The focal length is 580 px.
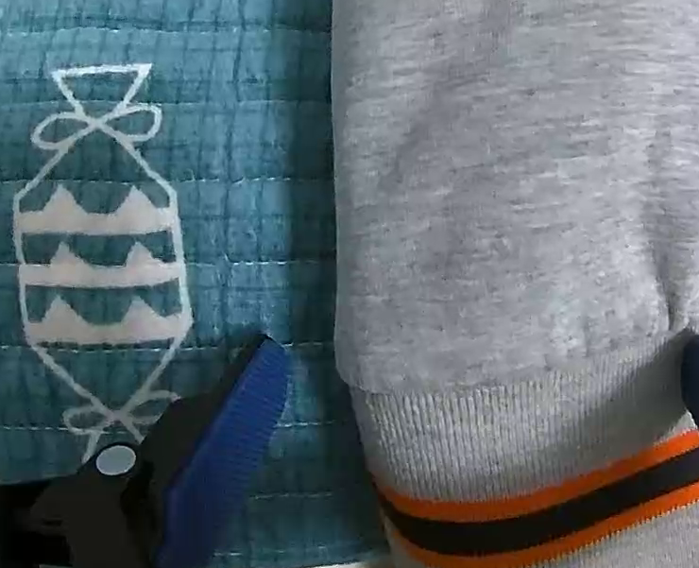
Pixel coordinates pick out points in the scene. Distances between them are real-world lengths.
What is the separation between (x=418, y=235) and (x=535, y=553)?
7.8 centimetres

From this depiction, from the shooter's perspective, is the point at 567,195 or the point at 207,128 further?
the point at 207,128

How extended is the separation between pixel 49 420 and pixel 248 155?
0.09m

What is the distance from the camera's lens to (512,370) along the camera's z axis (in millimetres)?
115

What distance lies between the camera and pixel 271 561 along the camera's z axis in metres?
0.15

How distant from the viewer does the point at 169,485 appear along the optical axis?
8.8 cm

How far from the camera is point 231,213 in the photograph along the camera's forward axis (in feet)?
0.48

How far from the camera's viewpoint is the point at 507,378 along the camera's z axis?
0.12 m

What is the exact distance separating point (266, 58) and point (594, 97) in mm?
85

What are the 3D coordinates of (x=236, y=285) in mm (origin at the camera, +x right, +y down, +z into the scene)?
(-29, 1, 146)

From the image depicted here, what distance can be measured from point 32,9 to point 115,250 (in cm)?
7.1

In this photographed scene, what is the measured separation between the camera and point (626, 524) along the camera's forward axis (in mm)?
120

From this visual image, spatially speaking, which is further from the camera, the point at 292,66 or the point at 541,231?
the point at 292,66

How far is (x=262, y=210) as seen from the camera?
5.79 inches

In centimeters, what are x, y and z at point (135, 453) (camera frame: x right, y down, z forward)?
(-3.8, 3.0, 9.4)

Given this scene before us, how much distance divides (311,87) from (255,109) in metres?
0.02

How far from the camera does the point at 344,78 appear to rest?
118 mm

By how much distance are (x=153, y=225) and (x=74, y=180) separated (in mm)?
25

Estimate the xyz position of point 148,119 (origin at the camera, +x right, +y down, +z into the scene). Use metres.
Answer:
(-0.054, -0.040, 0.141)

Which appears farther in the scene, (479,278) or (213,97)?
(213,97)

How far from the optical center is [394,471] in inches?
4.89
